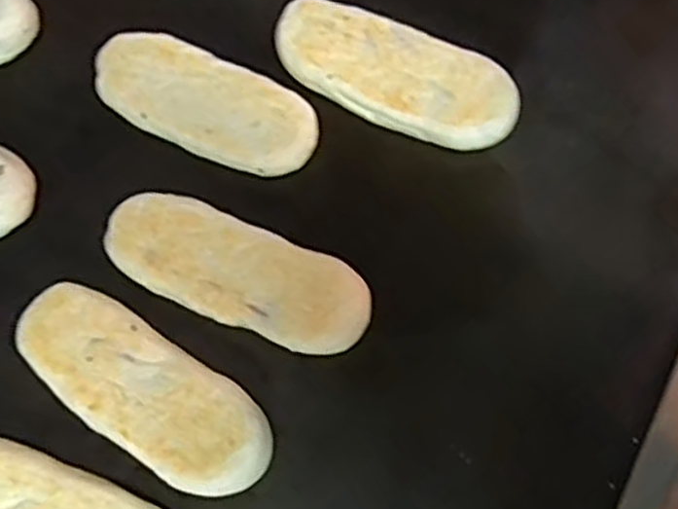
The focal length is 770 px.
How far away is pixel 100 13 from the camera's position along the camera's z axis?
1.830 feet

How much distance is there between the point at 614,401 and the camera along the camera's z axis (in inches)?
17.13

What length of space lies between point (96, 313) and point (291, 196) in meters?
0.134

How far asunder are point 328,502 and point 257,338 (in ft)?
0.342

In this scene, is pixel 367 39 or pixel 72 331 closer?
pixel 72 331

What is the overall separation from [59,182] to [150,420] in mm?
173

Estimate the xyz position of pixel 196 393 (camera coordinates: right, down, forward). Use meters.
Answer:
(-0.079, 0.078, 0.446)

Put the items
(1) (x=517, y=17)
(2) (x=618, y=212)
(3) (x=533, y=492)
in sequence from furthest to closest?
(1) (x=517, y=17)
(2) (x=618, y=212)
(3) (x=533, y=492)

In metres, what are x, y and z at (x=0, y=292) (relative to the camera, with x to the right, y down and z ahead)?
(-0.203, 0.024, 0.505)

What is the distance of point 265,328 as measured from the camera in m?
0.458

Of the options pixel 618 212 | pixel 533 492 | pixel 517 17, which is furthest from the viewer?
pixel 517 17

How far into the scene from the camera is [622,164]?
487mm

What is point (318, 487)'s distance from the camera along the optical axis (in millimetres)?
439

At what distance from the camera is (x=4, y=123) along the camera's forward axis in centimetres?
53.6

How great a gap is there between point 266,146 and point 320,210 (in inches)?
2.04

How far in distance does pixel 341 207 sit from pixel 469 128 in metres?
0.095

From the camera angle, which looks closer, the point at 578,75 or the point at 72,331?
the point at 72,331

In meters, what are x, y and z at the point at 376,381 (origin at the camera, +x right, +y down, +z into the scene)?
(0.023, 0.074, 0.452)

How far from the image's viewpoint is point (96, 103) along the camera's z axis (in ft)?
1.750

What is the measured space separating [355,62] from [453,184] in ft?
0.333

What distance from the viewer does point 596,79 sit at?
508mm

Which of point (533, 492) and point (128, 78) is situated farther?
point (128, 78)

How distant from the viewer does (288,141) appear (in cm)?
49.7
